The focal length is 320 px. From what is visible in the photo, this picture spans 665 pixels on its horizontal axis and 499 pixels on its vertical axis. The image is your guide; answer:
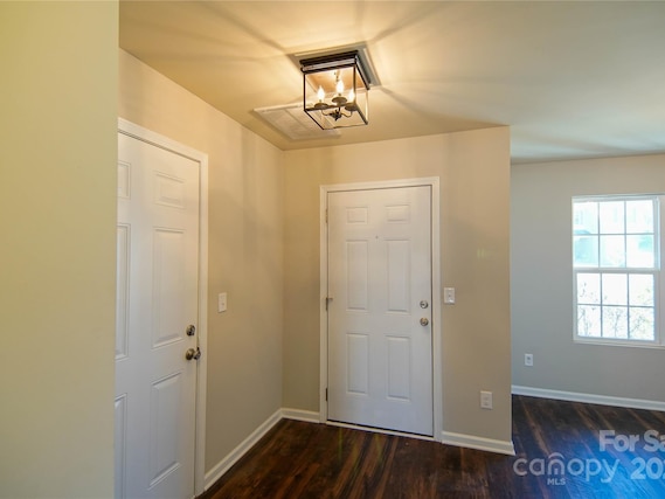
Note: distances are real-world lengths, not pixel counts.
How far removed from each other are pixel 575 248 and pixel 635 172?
0.86 meters

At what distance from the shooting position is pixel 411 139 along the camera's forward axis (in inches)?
100

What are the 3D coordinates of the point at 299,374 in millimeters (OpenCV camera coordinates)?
(-279, 1095, 2814)

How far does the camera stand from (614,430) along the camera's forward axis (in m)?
2.55

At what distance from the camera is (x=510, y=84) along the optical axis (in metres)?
1.75

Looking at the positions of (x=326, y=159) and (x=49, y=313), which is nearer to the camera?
(x=49, y=313)

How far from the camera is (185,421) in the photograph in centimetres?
187

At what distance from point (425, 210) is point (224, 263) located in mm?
1549

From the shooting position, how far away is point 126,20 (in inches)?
51.2

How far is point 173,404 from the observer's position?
1.79m

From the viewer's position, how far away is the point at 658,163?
2.87 m

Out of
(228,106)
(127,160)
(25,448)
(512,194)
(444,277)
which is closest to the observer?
(25,448)

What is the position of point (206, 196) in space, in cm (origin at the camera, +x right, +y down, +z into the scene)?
(-77, -32, 199)

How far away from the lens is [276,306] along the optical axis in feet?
9.08

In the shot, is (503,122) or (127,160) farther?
(503,122)

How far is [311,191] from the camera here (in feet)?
9.22

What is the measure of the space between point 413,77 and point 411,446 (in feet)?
8.18

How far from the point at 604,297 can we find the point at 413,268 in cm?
218

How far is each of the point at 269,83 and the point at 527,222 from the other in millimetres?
2867

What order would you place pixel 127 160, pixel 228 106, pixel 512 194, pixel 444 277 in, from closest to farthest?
pixel 127 160, pixel 228 106, pixel 444 277, pixel 512 194

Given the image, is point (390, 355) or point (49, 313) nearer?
point (49, 313)

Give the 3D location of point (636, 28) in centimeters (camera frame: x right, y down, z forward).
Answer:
(126, -92, 127)

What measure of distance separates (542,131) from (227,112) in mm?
2339
